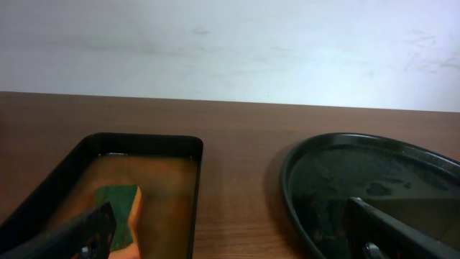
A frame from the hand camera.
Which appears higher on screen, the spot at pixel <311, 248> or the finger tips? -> the finger tips
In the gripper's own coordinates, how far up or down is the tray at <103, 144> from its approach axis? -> down: 11.5cm
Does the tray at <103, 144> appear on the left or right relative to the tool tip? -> left
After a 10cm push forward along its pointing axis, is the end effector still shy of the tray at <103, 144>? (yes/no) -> yes
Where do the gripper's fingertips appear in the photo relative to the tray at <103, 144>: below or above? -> below
